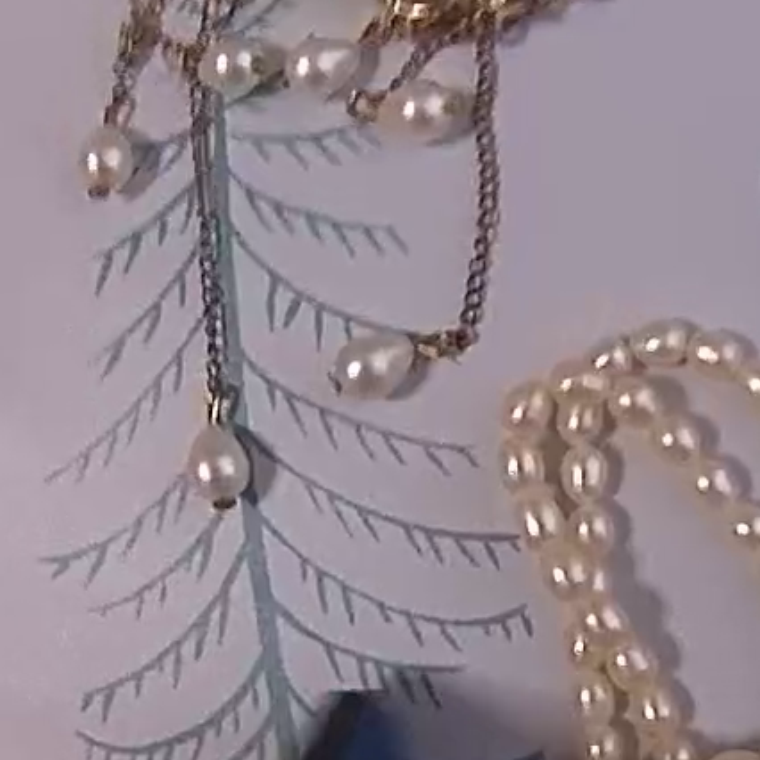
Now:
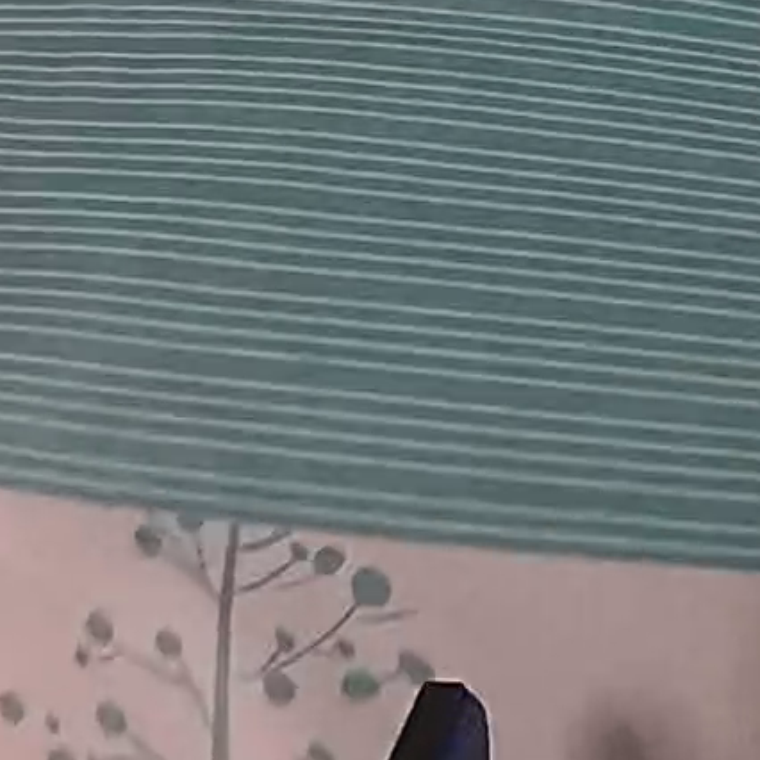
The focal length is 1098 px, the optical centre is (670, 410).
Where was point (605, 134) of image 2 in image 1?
out of view
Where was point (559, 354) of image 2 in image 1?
out of view
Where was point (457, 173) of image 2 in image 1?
out of view
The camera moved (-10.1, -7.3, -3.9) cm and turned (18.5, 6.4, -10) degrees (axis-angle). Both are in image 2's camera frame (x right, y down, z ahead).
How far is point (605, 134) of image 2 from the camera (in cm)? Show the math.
In image 1: out of view, so can't triangulate
Depth ≈ 20.6 cm
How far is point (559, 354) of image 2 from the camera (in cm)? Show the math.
In image 1: out of view, so can't triangulate
Depth ≈ 18.9 cm
